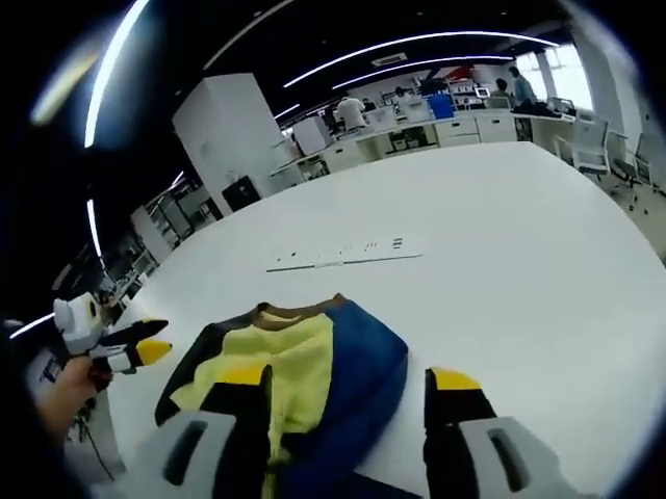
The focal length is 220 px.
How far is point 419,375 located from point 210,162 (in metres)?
3.205

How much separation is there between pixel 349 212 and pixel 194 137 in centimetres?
307.8

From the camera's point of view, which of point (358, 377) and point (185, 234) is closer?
point (358, 377)

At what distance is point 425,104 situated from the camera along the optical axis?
153.2cm

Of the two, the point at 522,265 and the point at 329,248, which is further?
the point at 329,248

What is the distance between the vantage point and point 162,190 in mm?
4264

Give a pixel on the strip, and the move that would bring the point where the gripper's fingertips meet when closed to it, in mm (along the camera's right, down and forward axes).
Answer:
(342, 253), offset (-13, -78, 230)

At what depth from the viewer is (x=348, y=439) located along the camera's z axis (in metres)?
0.123

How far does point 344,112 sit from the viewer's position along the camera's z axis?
3496 mm

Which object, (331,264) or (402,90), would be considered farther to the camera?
(402,90)

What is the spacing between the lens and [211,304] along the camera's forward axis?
0.411 meters

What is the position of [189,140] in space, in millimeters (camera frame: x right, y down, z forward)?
(-2145, -1766, 2110)

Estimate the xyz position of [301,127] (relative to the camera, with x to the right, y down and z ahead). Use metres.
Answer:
(-0.446, -1.467, 1.927)

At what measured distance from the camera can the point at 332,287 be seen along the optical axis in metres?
0.302

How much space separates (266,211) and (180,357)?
0.644 metres

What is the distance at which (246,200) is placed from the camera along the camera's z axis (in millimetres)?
2393

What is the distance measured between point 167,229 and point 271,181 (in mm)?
4433

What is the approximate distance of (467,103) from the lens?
341.2cm
